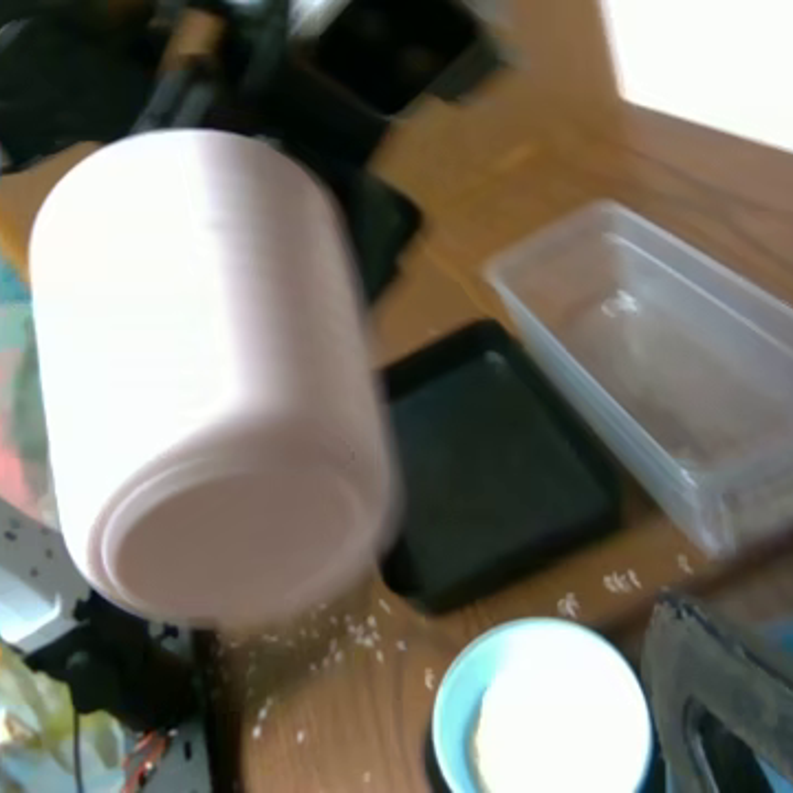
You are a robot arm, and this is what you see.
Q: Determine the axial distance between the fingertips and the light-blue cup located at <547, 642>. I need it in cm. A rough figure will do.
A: 26cm.
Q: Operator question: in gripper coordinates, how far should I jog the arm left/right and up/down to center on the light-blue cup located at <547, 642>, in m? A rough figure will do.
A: Right: 0.14m, down: 0.25m.
